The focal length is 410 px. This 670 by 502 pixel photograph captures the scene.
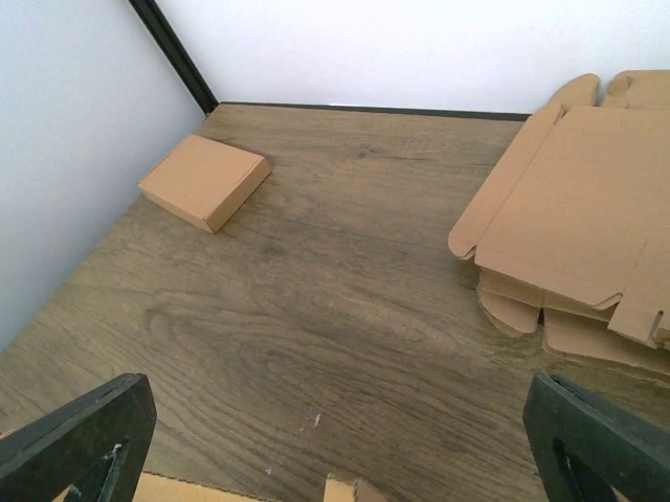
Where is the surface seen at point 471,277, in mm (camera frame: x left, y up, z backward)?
(-145, -28, -427)

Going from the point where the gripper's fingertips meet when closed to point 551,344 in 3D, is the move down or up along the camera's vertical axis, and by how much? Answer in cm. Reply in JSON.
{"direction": "down", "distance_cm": 4.3}

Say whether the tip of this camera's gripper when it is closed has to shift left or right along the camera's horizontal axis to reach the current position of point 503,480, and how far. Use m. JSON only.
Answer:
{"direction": "right", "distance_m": 0.132}

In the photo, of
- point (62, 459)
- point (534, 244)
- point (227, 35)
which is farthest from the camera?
point (227, 35)

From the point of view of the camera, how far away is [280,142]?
2.229ft

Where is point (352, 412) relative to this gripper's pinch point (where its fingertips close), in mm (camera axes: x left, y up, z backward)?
(-17, -119, -291)

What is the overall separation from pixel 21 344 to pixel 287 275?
16.69 inches

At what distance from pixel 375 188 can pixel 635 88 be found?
314mm

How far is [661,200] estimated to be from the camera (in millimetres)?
372

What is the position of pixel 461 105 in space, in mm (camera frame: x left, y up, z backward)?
(-191, 218, -607)

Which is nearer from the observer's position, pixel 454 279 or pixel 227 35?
pixel 454 279

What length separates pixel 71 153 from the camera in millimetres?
680

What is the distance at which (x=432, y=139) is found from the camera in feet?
1.86

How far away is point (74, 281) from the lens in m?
0.64

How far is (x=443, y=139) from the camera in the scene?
560 mm

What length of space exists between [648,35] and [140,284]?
687 mm

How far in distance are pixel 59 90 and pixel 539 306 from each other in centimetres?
75.1

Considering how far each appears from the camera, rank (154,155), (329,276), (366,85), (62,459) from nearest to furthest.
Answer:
1. (62,459)
2. (329,276)
3. (366,85)
4. (154,155)

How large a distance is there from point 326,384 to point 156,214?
1.415 feet

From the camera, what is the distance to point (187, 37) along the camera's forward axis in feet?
2.48

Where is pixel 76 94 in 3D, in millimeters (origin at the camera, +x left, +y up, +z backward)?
(423, 258, -667)

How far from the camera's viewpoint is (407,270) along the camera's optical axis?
458 mm

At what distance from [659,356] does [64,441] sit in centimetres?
37.5

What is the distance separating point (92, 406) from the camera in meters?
0.07

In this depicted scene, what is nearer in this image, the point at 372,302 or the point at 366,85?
the point at 372,302

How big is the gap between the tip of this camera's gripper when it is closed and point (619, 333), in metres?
0.31
